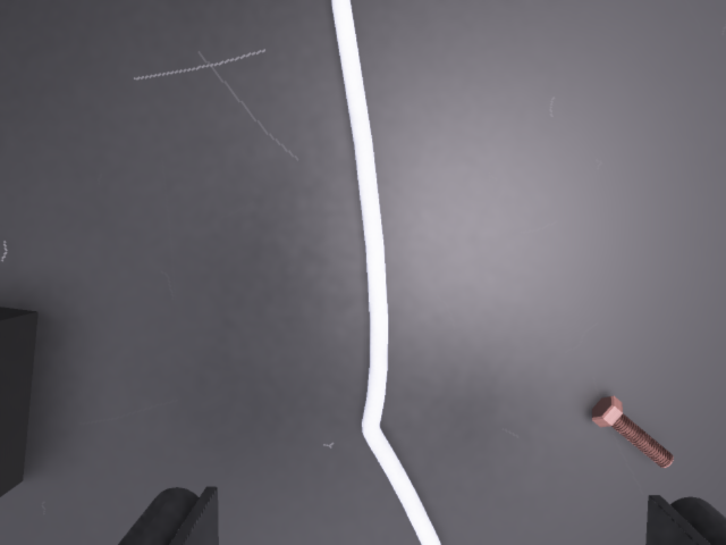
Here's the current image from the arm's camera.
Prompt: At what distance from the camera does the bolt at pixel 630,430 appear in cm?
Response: 19.1

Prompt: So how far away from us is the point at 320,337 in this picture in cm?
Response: 19.8

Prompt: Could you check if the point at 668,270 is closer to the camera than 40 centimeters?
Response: yes

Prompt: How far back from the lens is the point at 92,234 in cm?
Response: 19.6

